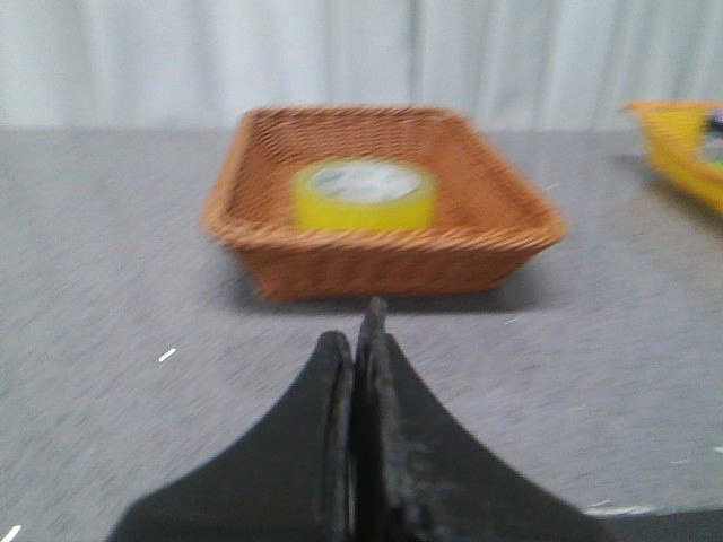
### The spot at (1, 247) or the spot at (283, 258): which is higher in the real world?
The spot at (283, 258) is higher.

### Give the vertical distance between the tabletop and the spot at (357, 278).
Its height is 2.7 cm.

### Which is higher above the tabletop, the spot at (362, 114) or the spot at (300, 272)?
It's the spot at (362, 114).

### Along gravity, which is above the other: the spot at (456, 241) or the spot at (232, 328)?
It's the spot at (456, 241).

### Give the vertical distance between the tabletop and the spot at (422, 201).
Its height is 6.1 cm.

